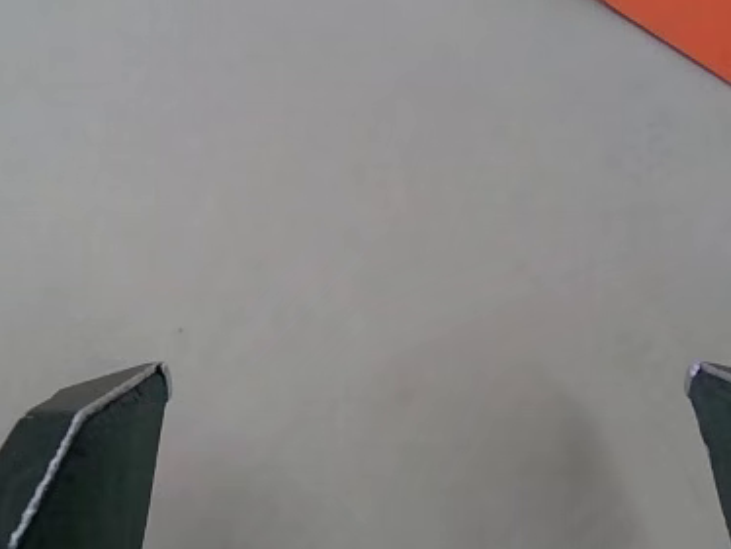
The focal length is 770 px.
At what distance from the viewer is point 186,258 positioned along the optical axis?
14.0cm

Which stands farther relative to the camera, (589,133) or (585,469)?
(589,133)

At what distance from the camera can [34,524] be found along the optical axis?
2.43 inches

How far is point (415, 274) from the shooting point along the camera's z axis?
14.3cm

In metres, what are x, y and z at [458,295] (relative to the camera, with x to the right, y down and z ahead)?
(0.017, 0.004, 0.141)

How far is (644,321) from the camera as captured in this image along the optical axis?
0.463ft

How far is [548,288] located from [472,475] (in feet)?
0.13

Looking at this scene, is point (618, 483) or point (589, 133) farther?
point (589, 133)

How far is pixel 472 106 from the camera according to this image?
166 mm

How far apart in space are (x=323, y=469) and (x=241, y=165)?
64 millimetres

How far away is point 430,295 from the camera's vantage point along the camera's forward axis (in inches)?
5.53

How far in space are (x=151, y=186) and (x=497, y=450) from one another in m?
0.08

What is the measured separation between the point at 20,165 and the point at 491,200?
0.296 ft

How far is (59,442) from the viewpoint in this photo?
0.226 feet

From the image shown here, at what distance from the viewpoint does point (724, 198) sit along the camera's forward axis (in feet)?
0.53

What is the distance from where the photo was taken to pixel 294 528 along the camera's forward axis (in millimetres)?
114

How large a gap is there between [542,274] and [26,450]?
0.10 meters

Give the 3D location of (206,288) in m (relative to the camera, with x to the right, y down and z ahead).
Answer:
(-0.028, 0.003, 0.137)

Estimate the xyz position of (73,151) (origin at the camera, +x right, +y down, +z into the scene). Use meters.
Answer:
(-0.056, -0.023, 0.150)
